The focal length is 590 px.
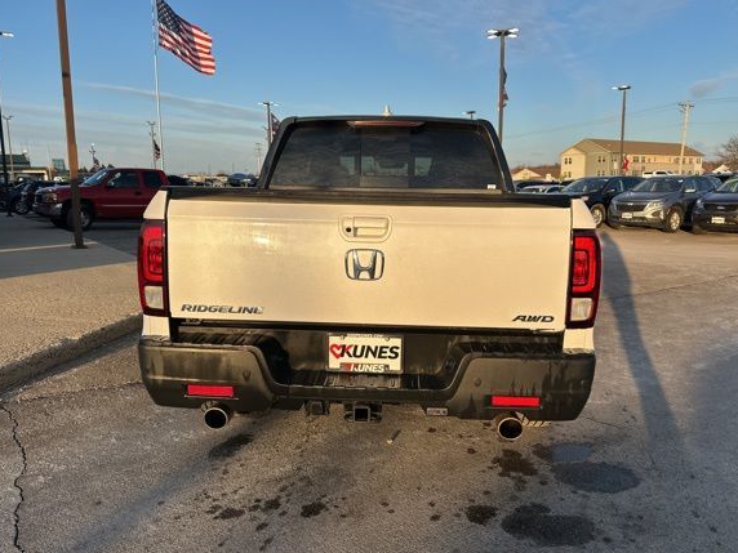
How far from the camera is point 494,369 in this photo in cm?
282

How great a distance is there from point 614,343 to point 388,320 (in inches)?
162

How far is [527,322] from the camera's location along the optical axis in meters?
2.90

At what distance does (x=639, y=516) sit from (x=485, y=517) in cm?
78

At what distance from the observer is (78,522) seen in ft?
9.53

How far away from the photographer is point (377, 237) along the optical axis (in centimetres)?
284

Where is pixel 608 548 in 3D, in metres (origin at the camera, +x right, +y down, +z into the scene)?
(1.10, 1.25, 2.68)

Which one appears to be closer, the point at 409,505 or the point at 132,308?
the point at 409,505

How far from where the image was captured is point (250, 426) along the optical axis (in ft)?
13.2

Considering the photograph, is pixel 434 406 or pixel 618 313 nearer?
pixel 434 406

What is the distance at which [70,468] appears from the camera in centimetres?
346

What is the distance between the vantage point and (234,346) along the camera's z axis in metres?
2.90

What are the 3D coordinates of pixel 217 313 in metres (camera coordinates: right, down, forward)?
(-0.77, 0.19, 3.00)

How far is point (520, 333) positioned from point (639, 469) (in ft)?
4.17

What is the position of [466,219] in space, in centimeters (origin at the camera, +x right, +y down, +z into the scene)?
(47, -27, 281)

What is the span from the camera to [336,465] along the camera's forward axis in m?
3.47

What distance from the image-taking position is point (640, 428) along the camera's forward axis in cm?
405

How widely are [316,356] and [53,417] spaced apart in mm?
2369

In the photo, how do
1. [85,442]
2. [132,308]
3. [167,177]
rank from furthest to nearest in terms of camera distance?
[167,177] → [132,308] → [85,442]

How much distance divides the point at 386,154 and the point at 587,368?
201cm

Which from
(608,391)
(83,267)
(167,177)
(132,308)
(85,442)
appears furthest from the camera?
(167,177)

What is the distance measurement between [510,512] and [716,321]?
17.9ft

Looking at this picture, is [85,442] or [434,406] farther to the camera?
[85,442]
